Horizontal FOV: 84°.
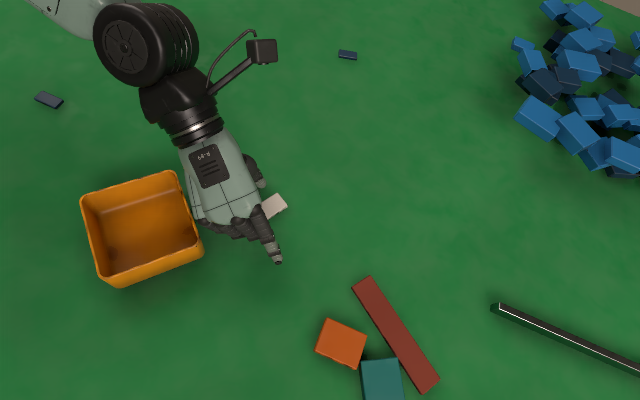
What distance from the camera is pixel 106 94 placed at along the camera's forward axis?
1.757 ft

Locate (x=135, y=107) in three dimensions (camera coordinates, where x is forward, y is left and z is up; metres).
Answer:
(0.534, 0.277, 0.139)

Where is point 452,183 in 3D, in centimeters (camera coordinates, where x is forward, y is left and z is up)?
(57.3, -21.4, 2.7)

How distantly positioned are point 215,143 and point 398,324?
12.30 inches

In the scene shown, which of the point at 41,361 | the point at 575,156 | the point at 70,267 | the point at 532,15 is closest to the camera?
the point at 41,361

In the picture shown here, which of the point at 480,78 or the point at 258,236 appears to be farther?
the point at 480,78

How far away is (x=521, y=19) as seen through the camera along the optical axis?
80.6cm

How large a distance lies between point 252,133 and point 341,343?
12.93 inches

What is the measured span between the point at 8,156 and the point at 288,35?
0.470 meters

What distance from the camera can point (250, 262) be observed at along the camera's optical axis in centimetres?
46.2

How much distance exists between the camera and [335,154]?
55.9cm

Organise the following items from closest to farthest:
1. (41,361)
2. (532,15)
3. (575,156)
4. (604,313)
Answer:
(41,361) → (604,313) → (575,156) → (532,15)

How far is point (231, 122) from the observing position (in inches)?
21.72

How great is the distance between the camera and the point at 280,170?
52.9 centimetres

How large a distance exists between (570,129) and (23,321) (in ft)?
2.552

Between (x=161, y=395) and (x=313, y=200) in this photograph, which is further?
(x=313, y=200)

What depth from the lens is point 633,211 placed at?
61.3 centimetres

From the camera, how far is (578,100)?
2.148ft

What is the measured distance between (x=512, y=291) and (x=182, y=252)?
45.0 cm

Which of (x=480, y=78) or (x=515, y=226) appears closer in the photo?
(x=515, y=226)

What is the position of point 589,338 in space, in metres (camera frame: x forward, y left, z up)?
(0.497, -0.377, -0.194)

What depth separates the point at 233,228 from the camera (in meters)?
0.409

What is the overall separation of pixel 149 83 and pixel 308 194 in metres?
0.255
